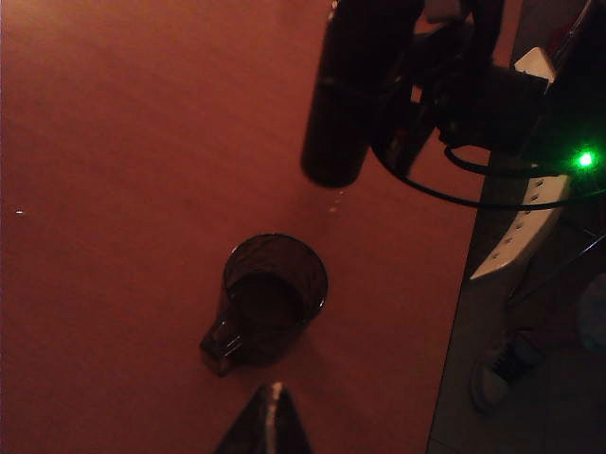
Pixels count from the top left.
For this photo, is the point at <591, 244> or the point at <77, 269> closer to the camera?
Answer:
point at <77, 269>
Which is nearest the camera out of the point at <283, 166> and the point at <202, 265>?
Answer:
point at <202, 265>
Report the depth value at the point at <507, 386>. I need it in millimeters.
Answer:
1222
What distance is the point at <54, 334> from the camera at? I need it in millimeters.
Answer:
347
What distance is the point at <311, 353> from the camera at? I need it in millimeters.
Answer:
393
Can you estimate how far the point at <77, 269> is from the point at <591, 244>? I need it in millimeters.
Answer:
1616
